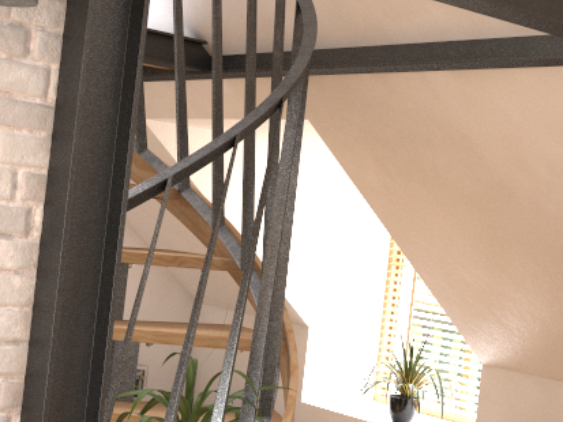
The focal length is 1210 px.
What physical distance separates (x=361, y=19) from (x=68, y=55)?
2.32 meters

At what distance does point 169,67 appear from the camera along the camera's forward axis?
5551mm

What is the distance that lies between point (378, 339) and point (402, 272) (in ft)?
1.63

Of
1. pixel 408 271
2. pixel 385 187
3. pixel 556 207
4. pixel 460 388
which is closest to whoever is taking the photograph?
pixel 556 207

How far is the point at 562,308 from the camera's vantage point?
5.35 meters

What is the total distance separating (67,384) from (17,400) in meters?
0.11

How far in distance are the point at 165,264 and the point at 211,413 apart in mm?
994

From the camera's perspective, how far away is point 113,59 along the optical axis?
8.34 feet

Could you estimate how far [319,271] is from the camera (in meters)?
7.49

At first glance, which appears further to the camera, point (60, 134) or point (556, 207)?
point (556, 207)

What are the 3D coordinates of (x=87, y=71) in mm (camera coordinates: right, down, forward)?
(-397, -287, 2510)

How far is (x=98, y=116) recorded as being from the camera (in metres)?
2.53

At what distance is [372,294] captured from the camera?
7775 millimetres

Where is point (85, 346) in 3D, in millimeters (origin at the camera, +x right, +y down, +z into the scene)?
(-409, 283, 2544)

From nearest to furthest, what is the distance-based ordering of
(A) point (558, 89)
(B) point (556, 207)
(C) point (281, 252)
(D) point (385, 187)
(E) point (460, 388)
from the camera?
(C) point (281, 252)
(A) point (558, 89)
(B) point (556, 207)
(D) point (385, 187)
(E) point (460, 388)

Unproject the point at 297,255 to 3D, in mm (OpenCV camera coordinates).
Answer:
(102, 271, 7377)

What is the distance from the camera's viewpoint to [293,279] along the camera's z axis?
7371 mm

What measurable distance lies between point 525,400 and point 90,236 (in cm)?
400

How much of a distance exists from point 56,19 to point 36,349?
675 millimetres

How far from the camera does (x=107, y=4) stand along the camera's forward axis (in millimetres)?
2525

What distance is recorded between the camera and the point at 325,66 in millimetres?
4868

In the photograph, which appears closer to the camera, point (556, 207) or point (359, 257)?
point (556, 207)

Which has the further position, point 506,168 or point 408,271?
point 408,271
